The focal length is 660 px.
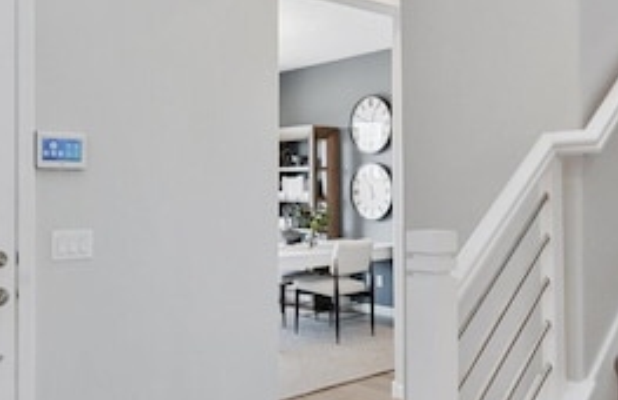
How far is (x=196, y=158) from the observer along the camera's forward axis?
2.99m

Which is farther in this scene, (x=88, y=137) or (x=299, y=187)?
(x=299, y=187)

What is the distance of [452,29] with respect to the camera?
2308 millimetres

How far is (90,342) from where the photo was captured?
2663 millimetres

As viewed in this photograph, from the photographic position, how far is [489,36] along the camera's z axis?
7.18 ft

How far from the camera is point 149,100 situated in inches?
111

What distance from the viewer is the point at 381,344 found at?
5.70m

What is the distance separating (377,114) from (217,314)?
4515mm

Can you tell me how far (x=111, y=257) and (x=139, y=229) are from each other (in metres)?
0.17

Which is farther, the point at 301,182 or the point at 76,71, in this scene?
the point at 301,182

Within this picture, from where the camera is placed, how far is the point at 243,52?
3158mm

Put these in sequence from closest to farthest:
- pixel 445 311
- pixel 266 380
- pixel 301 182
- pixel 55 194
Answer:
1. pixel 445 311
2. pixel 55 194
3. pixel 266 380
4. pixel 301 182

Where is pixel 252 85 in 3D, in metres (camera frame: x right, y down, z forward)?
(-0.28, -0.56, 3.20)

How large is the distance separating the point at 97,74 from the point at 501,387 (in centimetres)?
194

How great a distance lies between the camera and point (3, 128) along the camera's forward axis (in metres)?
2.42

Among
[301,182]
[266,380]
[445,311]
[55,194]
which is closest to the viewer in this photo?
[445,311]

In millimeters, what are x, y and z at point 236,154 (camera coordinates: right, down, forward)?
(-352, -221, 3149)

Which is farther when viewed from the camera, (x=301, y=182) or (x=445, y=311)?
(x=301, y=182)

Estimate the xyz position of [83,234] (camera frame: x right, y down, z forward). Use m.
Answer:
(-0.91, 0.14, 2.64)

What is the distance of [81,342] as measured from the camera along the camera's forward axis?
2638 millimetres

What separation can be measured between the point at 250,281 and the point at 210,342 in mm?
355

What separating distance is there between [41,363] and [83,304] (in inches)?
10.6

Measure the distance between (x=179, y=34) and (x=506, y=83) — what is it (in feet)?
4.87
